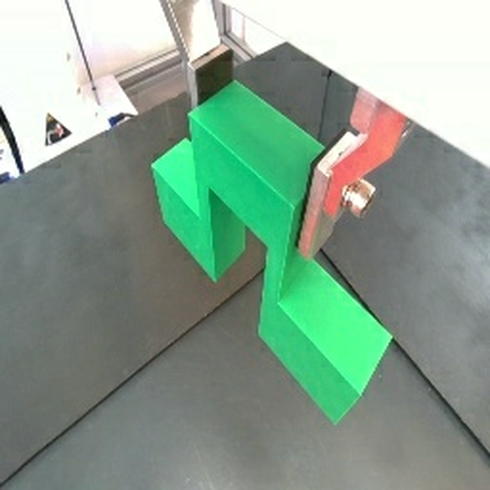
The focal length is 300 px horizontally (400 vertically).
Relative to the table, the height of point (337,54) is 33.2 cm.
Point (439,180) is 11.8 cm above the table.
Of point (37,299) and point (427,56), point (37,299) is lower.
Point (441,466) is 0.0 cm above the table.
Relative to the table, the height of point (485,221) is 11.9 cm.
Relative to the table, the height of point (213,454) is 0.0 cm.
